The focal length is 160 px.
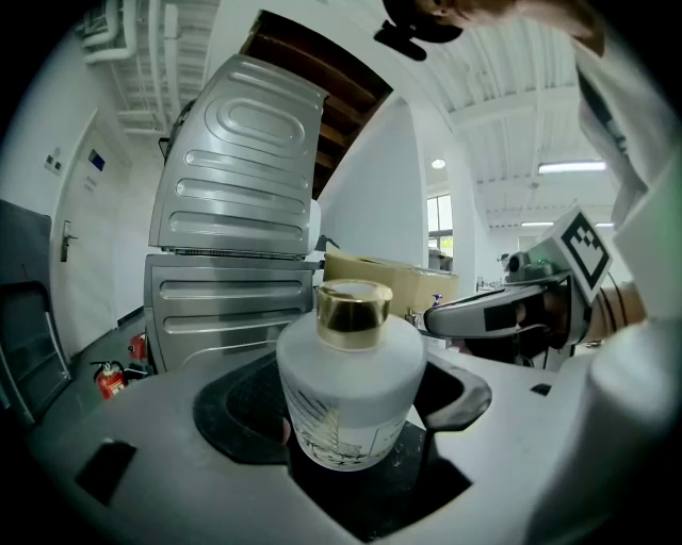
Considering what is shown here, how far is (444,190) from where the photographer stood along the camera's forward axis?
553.4 cm

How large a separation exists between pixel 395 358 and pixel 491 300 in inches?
4.19

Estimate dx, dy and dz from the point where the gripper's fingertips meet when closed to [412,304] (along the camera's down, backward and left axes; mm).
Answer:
(60, -389, -219)

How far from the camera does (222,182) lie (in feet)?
1.121

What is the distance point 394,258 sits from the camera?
115.7 centimetres

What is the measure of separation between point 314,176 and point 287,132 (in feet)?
4.683

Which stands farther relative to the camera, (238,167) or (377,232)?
(377,232)

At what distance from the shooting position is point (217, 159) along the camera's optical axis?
0.322 m

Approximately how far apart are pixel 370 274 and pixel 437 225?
23.895 feet

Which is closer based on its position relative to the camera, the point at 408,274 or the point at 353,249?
the point at 408,274

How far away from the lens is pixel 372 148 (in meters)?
1.307

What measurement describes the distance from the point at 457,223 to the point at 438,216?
5908mm

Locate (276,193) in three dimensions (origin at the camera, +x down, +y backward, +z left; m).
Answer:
(-0.239, -0.445, 0.207)

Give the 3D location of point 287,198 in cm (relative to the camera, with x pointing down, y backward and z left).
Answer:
(-23.1, -47.1, 18.0)

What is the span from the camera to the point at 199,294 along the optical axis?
0.328 m

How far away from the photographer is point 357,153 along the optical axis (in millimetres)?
1457

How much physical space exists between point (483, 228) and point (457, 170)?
4.375 m

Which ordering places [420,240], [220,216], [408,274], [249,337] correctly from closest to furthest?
[220,216] < [249,337] < [408,274] < [420,240]

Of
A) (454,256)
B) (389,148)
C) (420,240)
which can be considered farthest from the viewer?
(454,256)

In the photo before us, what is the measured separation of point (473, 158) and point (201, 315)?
10.582ft

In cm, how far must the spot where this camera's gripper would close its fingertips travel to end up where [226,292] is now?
41.6

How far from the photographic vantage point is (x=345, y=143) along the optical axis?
4.492ft

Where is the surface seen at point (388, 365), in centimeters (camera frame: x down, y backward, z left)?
(4.0, -6.0, -1.9)

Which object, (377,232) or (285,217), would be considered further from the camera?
(377,232)

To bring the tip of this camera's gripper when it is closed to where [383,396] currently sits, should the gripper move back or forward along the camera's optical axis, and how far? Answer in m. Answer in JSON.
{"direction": "back", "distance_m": 0.060}

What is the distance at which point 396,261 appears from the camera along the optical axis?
1.140 metres

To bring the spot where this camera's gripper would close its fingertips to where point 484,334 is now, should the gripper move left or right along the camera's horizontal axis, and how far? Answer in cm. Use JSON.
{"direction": "right", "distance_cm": 10.9}
